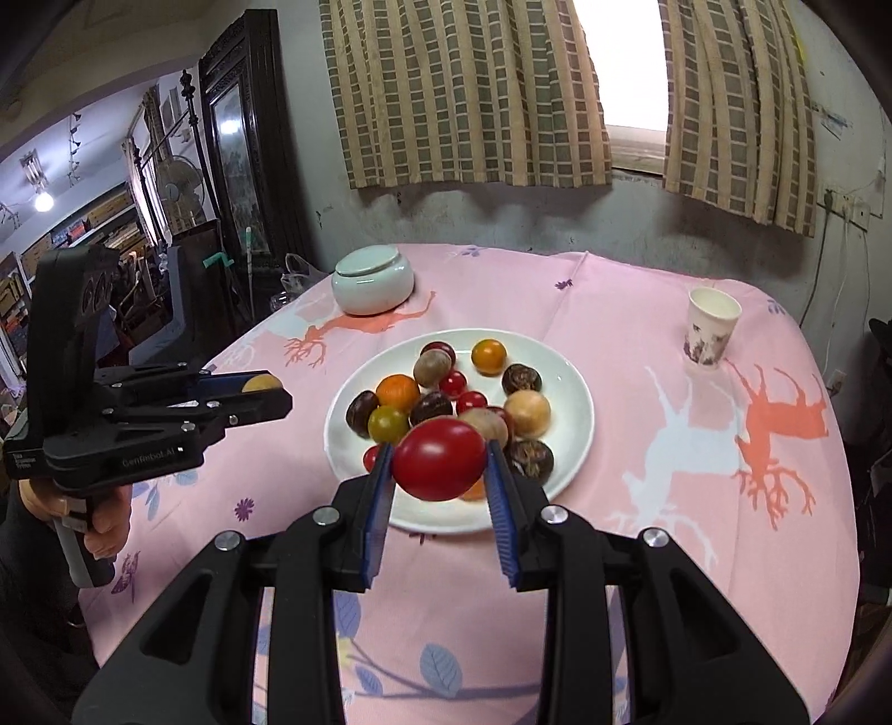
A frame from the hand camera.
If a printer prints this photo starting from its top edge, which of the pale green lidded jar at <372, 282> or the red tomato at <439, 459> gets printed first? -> the pale green lidded jar
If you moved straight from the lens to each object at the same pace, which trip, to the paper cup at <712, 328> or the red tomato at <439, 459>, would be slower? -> the paper cup
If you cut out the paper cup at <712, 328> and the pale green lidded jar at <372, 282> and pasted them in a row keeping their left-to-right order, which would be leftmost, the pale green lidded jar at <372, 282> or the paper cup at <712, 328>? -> the pale green lidded jar
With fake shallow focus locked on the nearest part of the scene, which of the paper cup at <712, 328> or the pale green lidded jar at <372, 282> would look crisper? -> the paper cup
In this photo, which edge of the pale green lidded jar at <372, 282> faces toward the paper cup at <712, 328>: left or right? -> right
